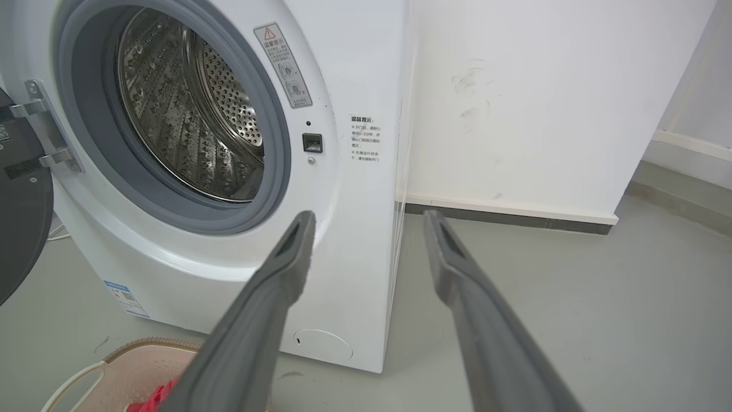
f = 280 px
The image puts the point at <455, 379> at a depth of 56 cm.
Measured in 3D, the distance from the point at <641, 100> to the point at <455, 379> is 82 cm.
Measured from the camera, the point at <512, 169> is 87 cm away.
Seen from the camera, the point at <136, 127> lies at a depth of 49 cm.
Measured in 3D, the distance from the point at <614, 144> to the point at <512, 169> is 27 cm.
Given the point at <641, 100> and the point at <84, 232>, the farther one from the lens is the point at <641, 100>.
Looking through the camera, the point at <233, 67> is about 30 cm away.
